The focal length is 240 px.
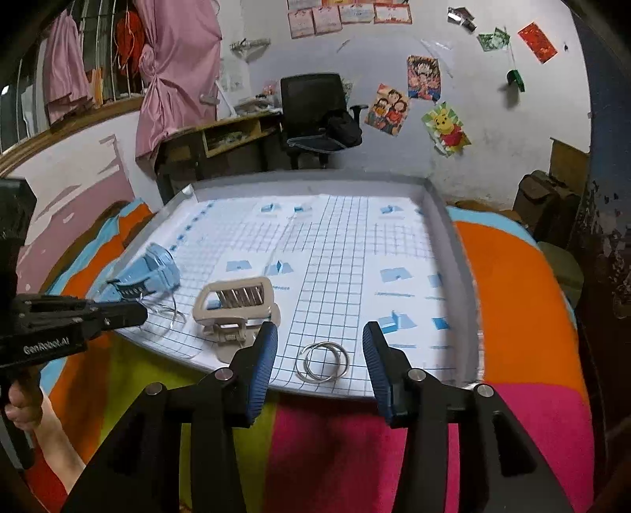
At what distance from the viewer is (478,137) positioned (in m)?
1.381

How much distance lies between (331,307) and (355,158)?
6.267ft

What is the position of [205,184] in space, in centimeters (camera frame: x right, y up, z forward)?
(-17.2, 12.5, 32.8)

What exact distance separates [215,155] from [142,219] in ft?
1.509

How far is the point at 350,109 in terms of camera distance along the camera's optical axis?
1.434 metres

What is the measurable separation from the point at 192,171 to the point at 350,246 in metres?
1.074

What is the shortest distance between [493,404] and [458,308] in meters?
0.113

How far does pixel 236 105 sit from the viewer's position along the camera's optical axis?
4.459 feet

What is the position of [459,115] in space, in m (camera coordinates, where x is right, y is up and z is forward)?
(1.077, 1.139, 1.342)

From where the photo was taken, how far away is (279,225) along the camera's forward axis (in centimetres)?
26.6

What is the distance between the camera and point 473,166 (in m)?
1.542

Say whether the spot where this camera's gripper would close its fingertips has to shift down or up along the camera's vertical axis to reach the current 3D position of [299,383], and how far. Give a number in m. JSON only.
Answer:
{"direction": "down", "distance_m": 0.038}

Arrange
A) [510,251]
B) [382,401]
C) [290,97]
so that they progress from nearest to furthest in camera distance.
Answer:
[382,401], [510,251], [290,97]

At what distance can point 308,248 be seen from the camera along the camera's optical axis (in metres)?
0.232

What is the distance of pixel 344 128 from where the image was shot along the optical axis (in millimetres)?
1260

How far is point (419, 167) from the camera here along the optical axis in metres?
1.721

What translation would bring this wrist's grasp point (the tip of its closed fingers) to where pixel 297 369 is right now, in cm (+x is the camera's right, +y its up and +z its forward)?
(-1.5, -3.2, 2.2)

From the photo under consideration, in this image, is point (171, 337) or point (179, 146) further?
point (179, 146)

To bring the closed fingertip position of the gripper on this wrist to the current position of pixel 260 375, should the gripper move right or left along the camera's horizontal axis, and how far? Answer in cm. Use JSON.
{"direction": "left", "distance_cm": 2.3}

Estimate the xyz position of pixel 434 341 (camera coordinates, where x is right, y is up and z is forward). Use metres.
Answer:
(0.082, -0.053, 0.151)

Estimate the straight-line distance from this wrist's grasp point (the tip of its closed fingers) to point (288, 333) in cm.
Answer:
4.8

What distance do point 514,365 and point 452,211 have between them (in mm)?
225

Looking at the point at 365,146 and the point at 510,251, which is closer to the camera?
the point at 510,251

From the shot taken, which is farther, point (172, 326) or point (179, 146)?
point (179, 146)

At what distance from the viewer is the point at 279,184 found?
1.021ft

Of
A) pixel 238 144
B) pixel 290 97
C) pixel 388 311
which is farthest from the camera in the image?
pixel 290 97

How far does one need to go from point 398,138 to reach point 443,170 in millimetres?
442
